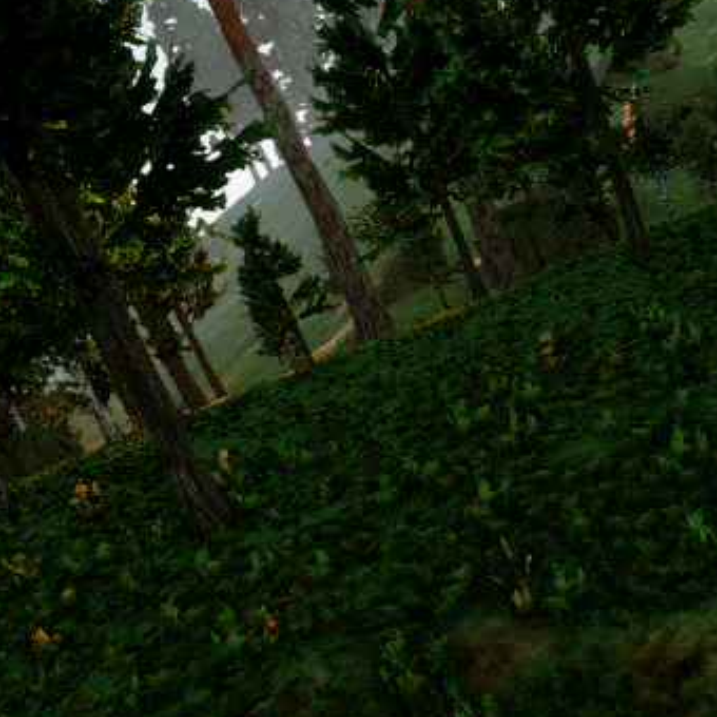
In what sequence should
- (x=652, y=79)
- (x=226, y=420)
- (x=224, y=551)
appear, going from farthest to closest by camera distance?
(x=652, y=79), (x=226, y=420), (x=224, y=551)

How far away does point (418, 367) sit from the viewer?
47.7 feet

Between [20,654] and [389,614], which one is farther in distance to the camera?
[20,654]

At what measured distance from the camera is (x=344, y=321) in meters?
49.4

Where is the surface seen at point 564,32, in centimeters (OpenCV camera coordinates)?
(402, -617, 1330)

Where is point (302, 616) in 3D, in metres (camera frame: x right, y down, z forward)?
(-0.63, 3.04, 7.79)

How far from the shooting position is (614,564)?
6.29 metres

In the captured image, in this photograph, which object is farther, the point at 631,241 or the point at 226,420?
the point at 226,420

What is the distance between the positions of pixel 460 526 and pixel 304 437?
7215 millimetres

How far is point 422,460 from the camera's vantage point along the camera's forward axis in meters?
9.97

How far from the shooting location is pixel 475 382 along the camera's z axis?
1285 cm

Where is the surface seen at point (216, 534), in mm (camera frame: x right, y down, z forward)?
(-2200, 2866, 11060)

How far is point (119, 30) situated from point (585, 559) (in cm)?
776

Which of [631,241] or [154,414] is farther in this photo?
[631,241]

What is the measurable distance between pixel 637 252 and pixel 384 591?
34.7 ft

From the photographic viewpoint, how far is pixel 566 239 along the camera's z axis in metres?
30.3

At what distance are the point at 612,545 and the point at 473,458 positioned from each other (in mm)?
2928

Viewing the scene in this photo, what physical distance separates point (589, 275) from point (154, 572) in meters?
11.1

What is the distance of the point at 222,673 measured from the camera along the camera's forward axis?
7.27m

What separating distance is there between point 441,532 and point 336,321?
4309 centimetres

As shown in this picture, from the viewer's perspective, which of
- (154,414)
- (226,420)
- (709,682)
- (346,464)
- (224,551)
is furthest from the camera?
(226,420)

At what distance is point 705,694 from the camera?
4048mm

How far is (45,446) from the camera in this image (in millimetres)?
31550
